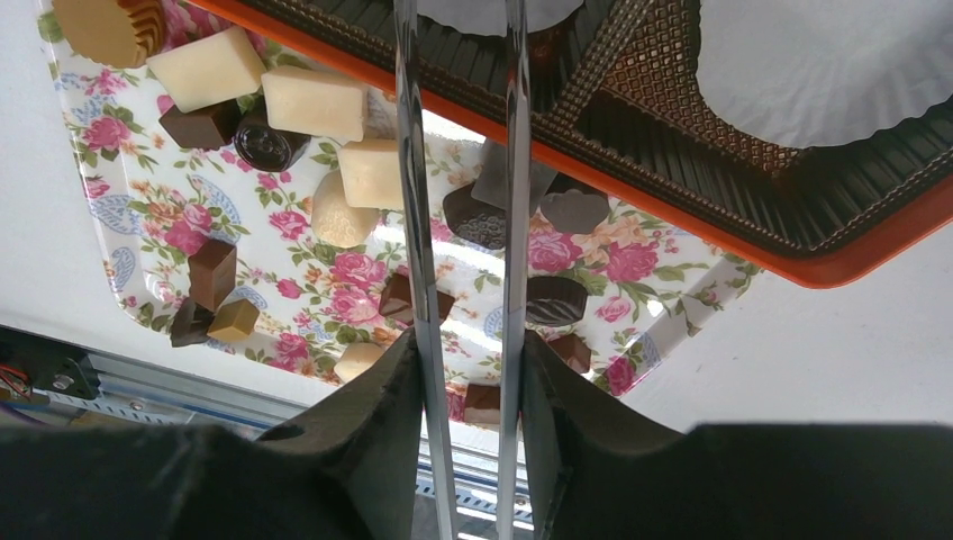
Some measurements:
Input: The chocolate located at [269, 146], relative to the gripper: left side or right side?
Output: Left
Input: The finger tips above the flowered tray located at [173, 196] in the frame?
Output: No
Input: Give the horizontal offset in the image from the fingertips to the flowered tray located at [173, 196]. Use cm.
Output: Left by 14.8 centimeters
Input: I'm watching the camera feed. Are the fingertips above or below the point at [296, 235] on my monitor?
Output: Below
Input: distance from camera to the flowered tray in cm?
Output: 23.7 centimeters
